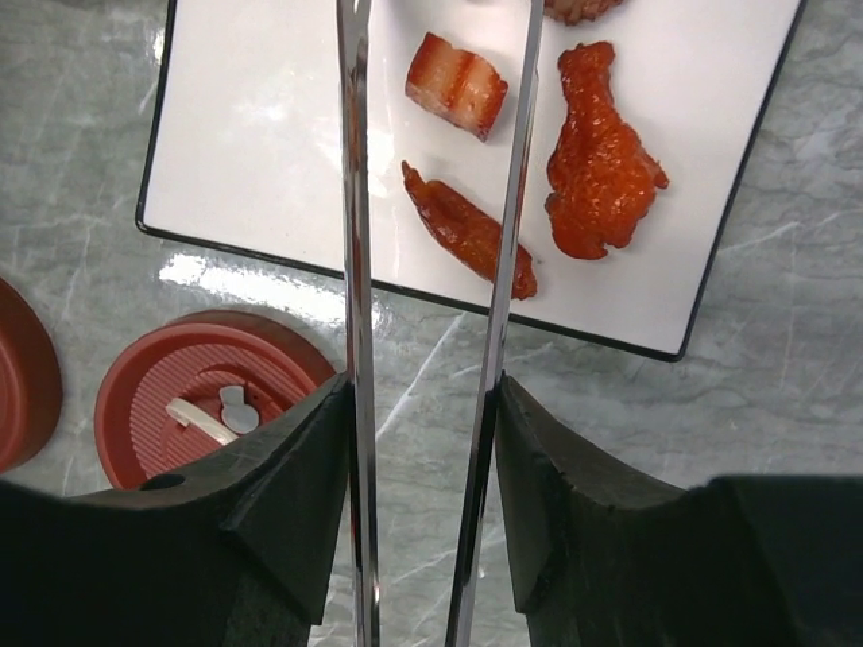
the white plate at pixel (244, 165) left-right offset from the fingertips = left: 7.0 cm
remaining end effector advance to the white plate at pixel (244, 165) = 9.2 cm
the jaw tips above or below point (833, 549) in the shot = above
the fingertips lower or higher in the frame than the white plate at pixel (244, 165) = lower
